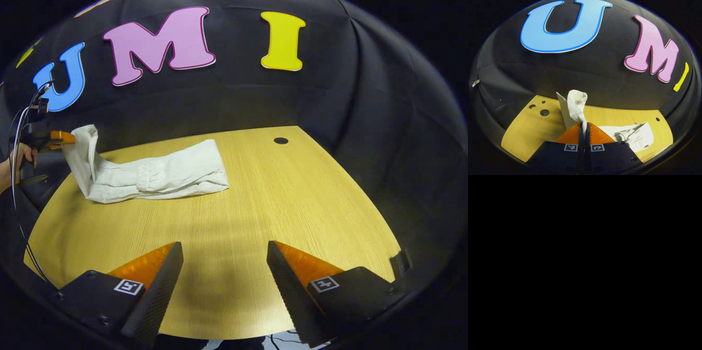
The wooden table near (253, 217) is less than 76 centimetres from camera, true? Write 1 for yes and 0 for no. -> 1
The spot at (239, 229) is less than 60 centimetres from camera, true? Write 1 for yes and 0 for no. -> 1
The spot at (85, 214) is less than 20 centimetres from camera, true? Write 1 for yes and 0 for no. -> 0
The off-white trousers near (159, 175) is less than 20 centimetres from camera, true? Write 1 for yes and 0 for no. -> 0
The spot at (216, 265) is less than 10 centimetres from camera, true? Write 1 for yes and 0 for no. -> 0
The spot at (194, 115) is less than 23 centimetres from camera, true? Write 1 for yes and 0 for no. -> 0
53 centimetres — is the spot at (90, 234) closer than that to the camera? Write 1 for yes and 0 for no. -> 1
